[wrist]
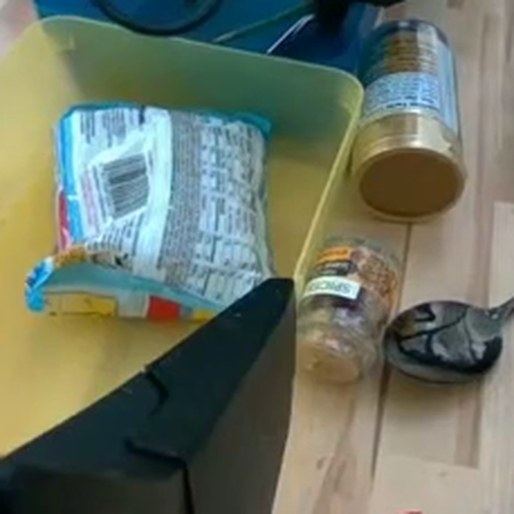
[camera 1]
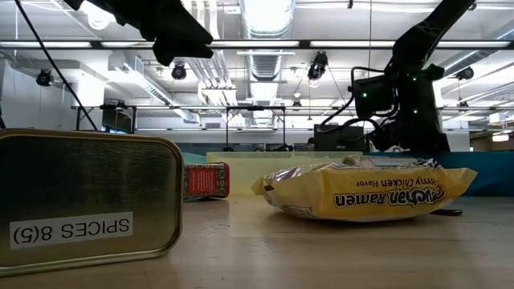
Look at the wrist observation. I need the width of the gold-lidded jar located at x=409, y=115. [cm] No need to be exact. 5
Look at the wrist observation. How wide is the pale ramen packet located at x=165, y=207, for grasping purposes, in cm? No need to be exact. 10
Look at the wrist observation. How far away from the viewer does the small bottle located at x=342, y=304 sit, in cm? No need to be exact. 32
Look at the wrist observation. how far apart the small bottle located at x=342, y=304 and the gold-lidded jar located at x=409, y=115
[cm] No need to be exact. 11
